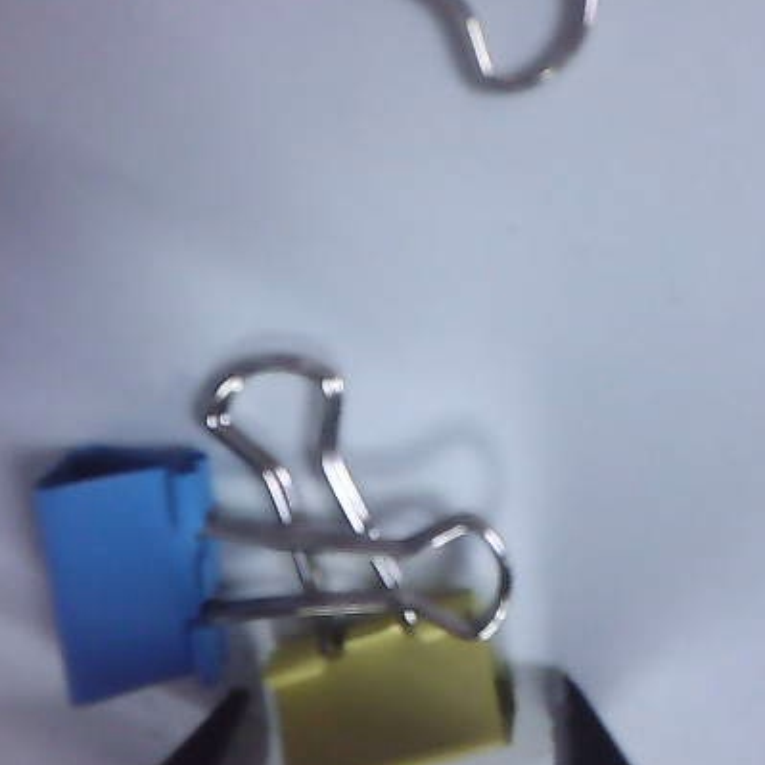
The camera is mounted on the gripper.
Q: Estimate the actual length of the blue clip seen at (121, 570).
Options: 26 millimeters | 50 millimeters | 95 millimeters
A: 26 millimeters
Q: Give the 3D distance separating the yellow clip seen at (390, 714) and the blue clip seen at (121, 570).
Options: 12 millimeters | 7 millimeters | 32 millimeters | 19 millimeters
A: 32 millimeters
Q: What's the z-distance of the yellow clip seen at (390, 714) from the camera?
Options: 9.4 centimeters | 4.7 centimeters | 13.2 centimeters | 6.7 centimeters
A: 9.4 centimeters
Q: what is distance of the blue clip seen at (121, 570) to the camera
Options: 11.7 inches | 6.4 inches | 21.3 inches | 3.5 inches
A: 3.5 inches
